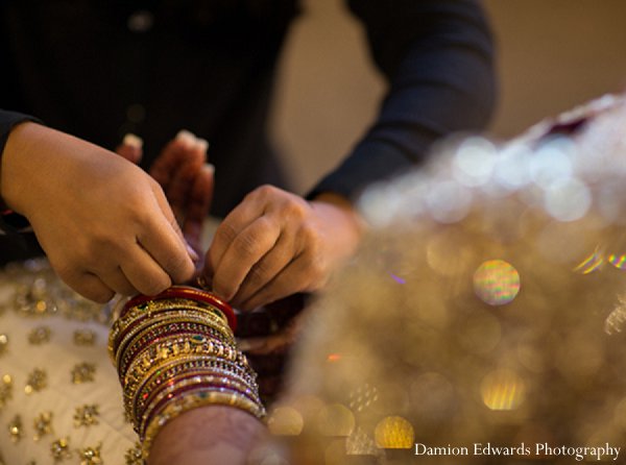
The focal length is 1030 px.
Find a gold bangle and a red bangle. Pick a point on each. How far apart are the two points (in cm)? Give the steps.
Gold bangle: at (175, 368), depth ≈ 55.0 cm
Red bangle: at (189, 296), depth ≈ 59.8 cm
Gap across the image ≈ 3.5 cm
Depth gap = 59.8 - 55.0 = 4.8 cm
Straight-line distance = sqrt(gap across the image^2 + depth gap^2) = sqrt(3.5^2 + 4.8^2) = 5.9 cm
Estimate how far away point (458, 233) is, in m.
0.54
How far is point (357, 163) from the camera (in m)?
0.82
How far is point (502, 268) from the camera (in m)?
0.52
